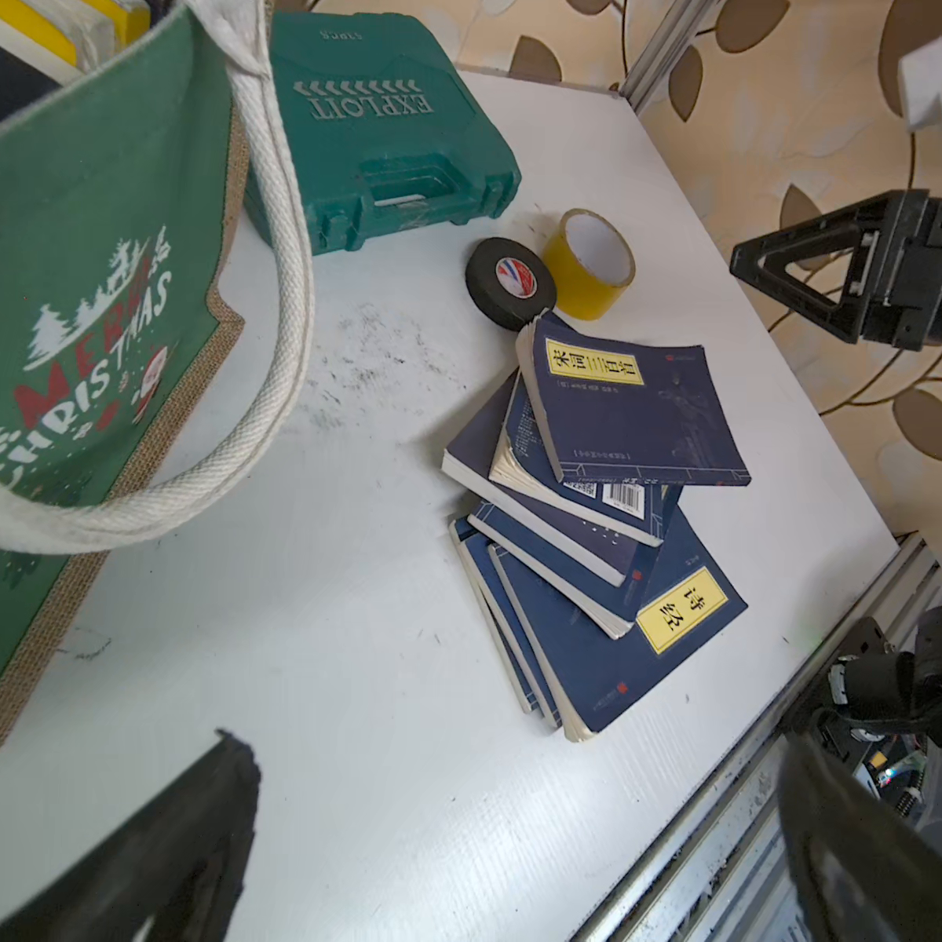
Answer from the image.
(1) If the gripper fingers can only open to 20 cm, is the taller yellow tape roll seen at [591, 263] too wide to fit between them?
1: No
2: Yes
Solution: 1
(2) Is the tool case seen at [403, 155] down or up from the canvas bag seen at [5, 328] as it appears in the image?
1: up
2: down
Solution: 1
(3) in the image, relative to the tool case seen at [403, 155], is the canvas bag seen at [5, 328] left or right?
1: left
2: right
Solution: 1
(4) Depth relative to the camera, the canvas bag seen at [5, 328] vs the taller yellow tape roll seen at [591, 263]: closer or farther?
1: closer
2: farther
Solution: 1
(5) For the taller yellow tape roll seen at [591, 263], the stationary target, which direction must the canvas bag seen at [5, 328] be moved horizontally in the image?
1: right
2: left
Solution: 1
(6) Choose right or left: which side of the canvas bag seen at [5, 328] is the black tape roll seen at [512, 289] on in the image?
1: right
2: left
Solution: 1
(7) From the camera's point of view, does the black tape roll seen at [512, 289] need to move closer or farther to get to the canvas bag seen at [5, 328]?
1: farther
2: closer
Solution: 2
(8) The canvas bag seen at [5, 328] stays put while the tool case seen at [403, 155] is moved to it. Is that move closer to the camera or farther from the camera?
1: closer
2: farther
Solution: 1
